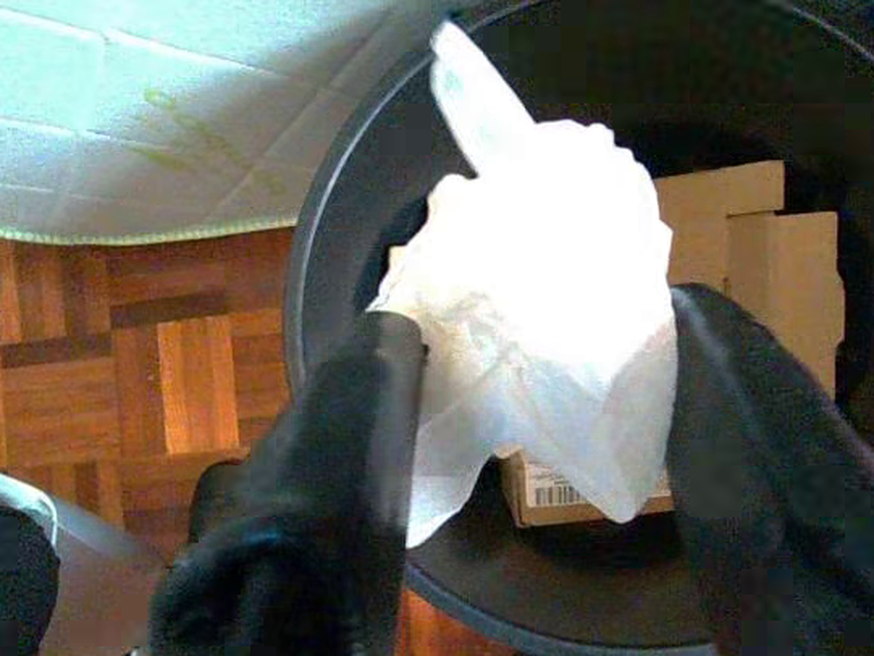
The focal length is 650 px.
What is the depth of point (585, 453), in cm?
9.0
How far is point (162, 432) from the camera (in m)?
0.62
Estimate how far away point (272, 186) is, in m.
0.50
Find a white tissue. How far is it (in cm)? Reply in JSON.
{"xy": [532, 275], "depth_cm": 8.7}
